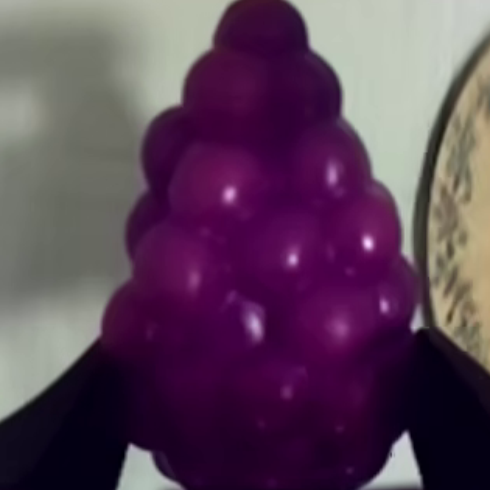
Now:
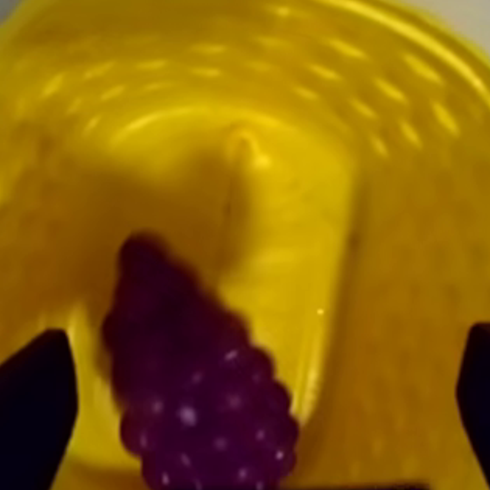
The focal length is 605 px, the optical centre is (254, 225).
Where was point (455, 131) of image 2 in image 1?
out of view
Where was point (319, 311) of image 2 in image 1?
out of view
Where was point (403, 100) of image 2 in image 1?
out of view
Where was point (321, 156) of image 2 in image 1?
out of view
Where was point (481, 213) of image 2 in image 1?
out of view
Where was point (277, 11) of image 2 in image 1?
out of view
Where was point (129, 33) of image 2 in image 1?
out of view
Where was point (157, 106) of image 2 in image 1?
out of view
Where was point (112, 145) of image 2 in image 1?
out of view
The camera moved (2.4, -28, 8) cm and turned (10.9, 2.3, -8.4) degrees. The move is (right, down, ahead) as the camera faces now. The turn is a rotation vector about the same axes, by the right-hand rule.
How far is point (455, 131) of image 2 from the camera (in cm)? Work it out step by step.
Match in image 1: out of view, so can't triangulate
Estimated depth: about 22.0 cm
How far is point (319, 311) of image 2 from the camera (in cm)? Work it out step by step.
Match in image 1: out of view, so can't triangulate
Estimated depth: about 28.3 cm
